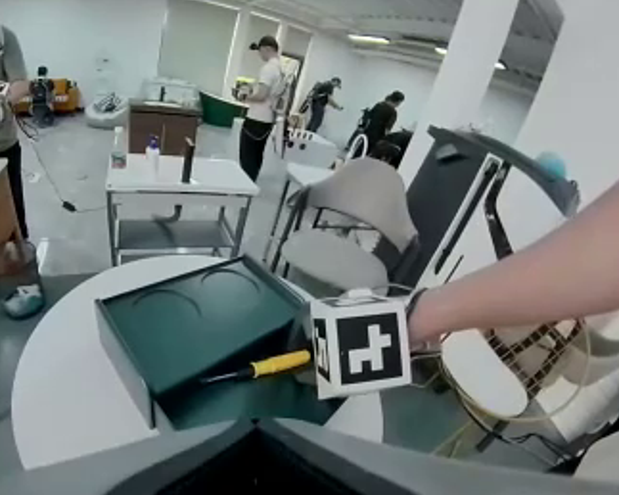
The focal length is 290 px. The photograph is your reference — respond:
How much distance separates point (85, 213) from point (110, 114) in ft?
11.367

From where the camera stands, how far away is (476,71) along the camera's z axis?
161.0 cm

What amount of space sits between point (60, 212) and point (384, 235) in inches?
100.22

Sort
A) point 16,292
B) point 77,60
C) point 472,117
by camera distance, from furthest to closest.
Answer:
point 77,60 > point 472,117 > point 16,292

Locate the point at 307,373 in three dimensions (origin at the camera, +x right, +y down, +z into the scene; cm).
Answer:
(0.1, 15.6, 34.1)

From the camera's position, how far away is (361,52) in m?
6.002

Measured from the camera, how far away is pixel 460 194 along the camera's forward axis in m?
1.258

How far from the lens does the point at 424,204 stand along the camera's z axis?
4.589 feet

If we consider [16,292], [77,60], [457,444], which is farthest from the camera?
[77,60]

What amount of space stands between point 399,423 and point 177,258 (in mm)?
1253

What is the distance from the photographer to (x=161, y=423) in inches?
9.10

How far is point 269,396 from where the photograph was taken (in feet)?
1.092

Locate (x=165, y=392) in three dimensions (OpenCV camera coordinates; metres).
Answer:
(-0.131, 0.135, 0.227)

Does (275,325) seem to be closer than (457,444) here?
Yes

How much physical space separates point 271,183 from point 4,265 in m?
3.222

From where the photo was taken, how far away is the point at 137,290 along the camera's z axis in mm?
313

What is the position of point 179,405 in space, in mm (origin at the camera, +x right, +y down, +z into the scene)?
(-144, 181, 277)

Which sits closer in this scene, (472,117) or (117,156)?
(117,156)

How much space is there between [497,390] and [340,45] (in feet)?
23.061

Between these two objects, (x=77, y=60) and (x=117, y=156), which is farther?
(x=77, y=60)

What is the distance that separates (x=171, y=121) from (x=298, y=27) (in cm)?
424.3

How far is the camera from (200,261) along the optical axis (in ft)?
1.729

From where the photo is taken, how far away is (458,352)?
0.906 metres
